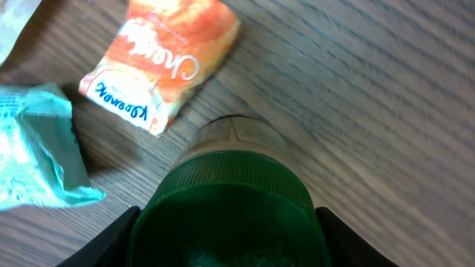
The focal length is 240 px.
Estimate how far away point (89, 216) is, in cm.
17.3
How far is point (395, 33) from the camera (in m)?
0.13
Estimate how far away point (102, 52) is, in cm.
14.1
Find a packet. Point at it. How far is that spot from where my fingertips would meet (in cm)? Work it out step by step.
Where the fingertips would meet: at (234, 220), depth ≈ 9.5 cm
Packet: at (43, 175), depth ≈ 12.0 cm
Ahead = object depth - fingertip depth = 12.0 - 9.5 = 2.5 cm
Right of the fingertips ≈ -9.7 cm
Down from the fingertips ≈ -1.3 cm
Straight-line distance = √(ahead² + right² + down²) = √(2.5² + (-9.7)² + (-1.3)²) = 10.1 cm
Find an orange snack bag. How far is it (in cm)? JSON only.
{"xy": [177, 35], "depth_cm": 10.8}
